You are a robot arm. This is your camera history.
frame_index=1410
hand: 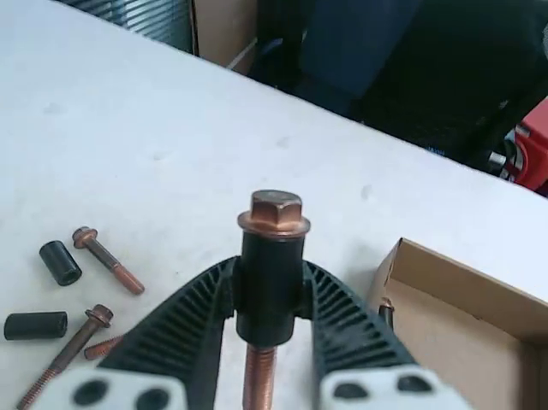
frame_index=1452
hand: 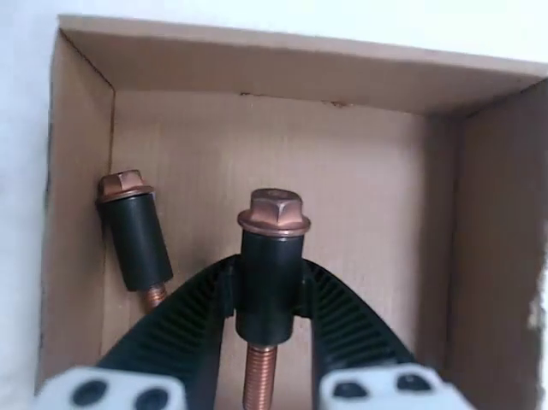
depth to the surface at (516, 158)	139 millimetres
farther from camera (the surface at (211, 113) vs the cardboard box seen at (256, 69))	the surface at (211, 113)
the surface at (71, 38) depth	113 millimetres
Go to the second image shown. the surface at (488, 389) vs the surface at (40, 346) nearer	the surface at (40, 346)
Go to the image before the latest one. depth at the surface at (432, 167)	488 millimetres
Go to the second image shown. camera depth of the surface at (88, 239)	138 millimetres
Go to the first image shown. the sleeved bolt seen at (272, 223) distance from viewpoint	115 millimetres
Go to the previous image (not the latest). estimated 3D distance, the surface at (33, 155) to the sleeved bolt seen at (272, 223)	369 millimetres
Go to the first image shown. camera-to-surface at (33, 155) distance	385 millimetres
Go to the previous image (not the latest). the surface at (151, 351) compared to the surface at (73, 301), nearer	the surface at (151, 351)
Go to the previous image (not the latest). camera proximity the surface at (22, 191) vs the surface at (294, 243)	the surface at (294, 243)
